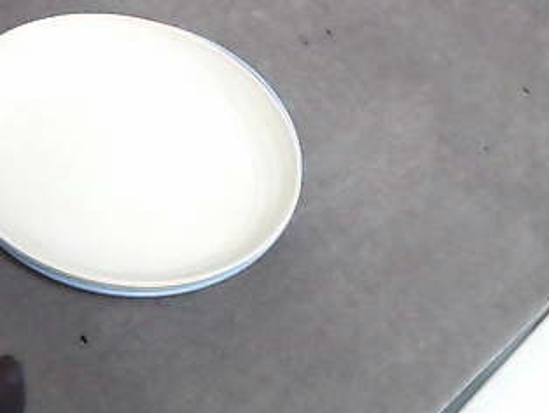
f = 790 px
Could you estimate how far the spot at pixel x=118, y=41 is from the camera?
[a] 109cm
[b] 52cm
b
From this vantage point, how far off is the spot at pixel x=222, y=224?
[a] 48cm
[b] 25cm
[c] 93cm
a
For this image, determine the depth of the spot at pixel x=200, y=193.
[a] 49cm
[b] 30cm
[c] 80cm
a
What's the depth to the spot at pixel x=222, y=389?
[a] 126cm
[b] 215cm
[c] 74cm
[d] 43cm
d
